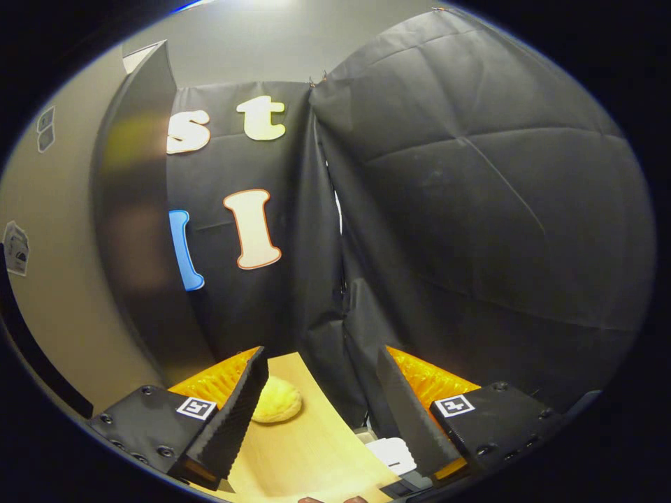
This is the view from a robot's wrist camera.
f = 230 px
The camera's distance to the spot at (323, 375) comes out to 88.9 centimetres.
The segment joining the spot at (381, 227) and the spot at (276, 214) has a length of 39.9 centimetres.
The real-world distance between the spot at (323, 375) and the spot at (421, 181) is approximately 96.0 centimetres.
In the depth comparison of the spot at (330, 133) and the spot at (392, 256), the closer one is the spot at (392, 256).
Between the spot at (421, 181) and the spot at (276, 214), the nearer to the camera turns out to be the spot at (421, 181).
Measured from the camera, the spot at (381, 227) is 67.2 centimetres away.
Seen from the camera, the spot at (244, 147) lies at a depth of 73.5 centimetres.
